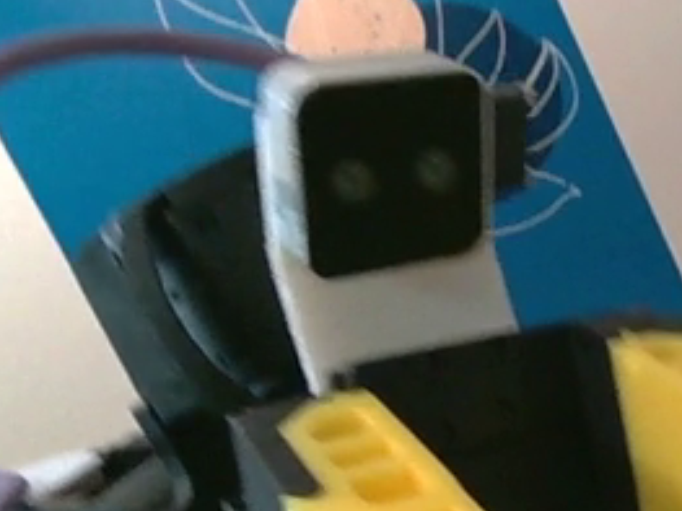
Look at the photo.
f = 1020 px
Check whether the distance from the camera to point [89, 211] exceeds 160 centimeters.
No.
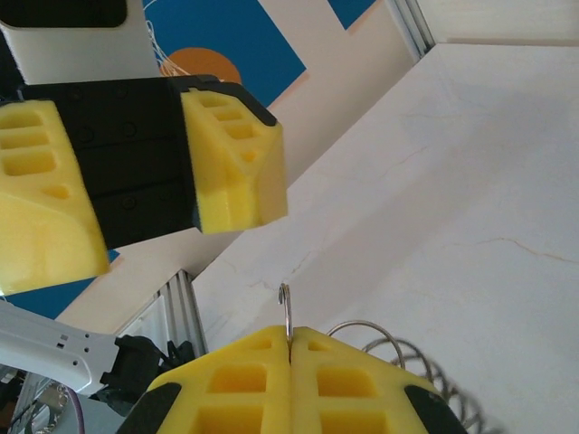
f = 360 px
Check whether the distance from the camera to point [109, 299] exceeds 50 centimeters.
Yes.
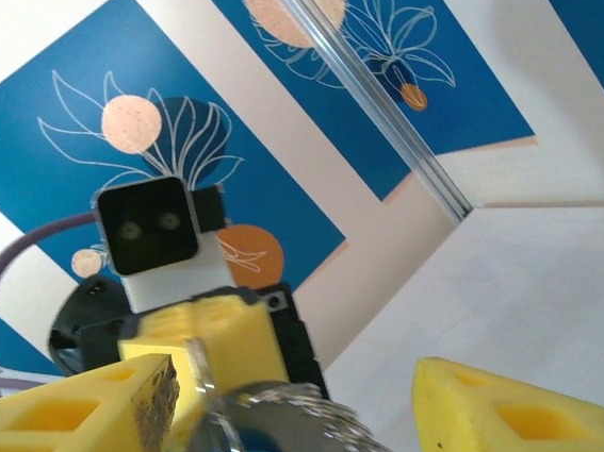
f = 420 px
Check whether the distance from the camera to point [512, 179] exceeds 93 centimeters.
No.
